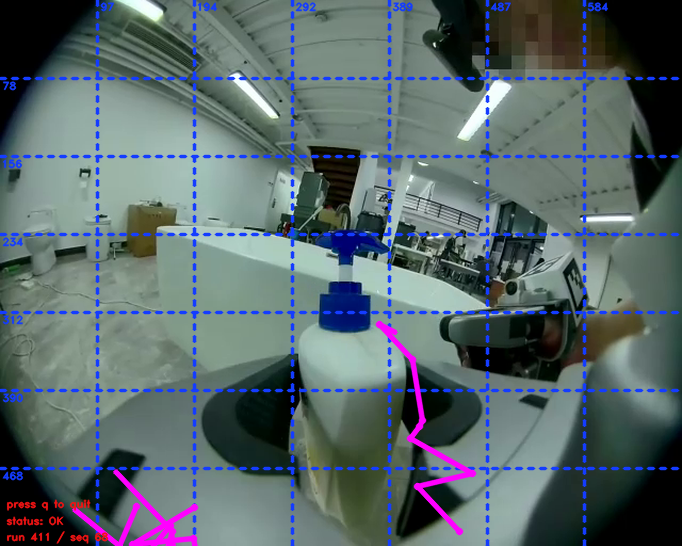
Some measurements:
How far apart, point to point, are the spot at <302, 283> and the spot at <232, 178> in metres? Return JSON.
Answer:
{"value_m": 4.182}
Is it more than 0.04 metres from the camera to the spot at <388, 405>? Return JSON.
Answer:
{"value": true}
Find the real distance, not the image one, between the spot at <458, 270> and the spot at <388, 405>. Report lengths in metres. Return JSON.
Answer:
{"value_m": 3.362}
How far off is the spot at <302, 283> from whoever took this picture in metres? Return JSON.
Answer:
{"value_m": 0.344}
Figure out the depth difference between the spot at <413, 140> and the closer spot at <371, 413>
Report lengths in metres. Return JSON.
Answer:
{"value_m": 2.315}
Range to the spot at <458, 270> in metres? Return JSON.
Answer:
{"value_m": 2.643}
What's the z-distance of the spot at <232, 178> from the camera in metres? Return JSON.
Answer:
{"value_m": 2.935}
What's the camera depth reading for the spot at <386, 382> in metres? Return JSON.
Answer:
{"value_m": 0.086}
